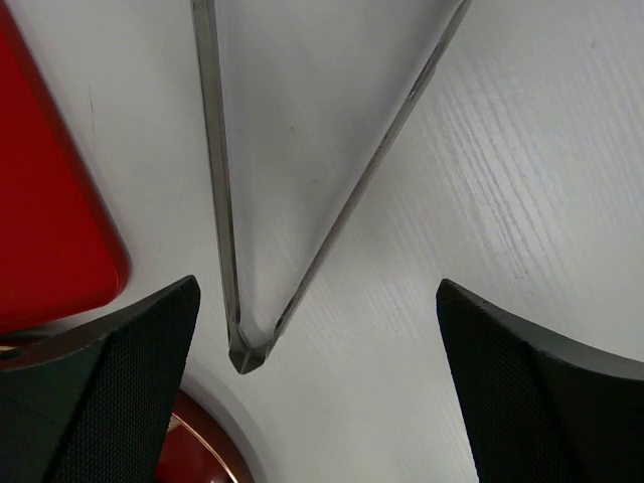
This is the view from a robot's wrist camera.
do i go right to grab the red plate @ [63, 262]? Nope
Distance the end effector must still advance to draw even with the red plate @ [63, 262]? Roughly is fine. The red plate @ [63, 262] is 6 centimetres ahead.
